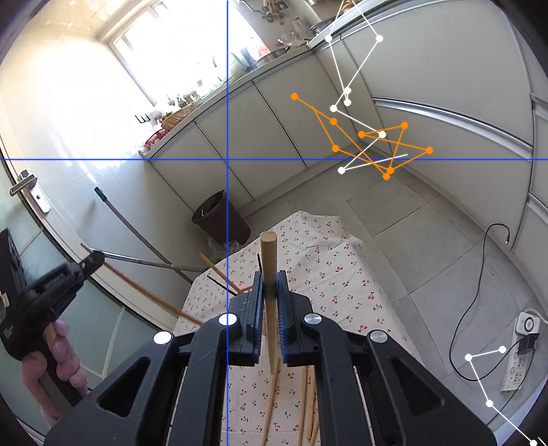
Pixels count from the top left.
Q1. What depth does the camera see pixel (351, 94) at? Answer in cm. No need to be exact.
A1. 88

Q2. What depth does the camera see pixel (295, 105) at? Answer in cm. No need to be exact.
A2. 106

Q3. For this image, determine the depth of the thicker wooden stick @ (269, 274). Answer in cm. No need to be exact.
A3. 11

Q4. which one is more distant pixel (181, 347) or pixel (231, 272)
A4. pixel (231, 272)

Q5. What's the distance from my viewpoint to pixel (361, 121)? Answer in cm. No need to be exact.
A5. 101

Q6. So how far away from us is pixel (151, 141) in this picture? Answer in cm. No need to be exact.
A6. 117

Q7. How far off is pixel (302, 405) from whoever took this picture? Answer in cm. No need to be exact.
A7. 26

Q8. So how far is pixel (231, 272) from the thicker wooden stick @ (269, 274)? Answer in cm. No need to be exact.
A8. 57

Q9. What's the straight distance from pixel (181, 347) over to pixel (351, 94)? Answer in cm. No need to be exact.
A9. 118

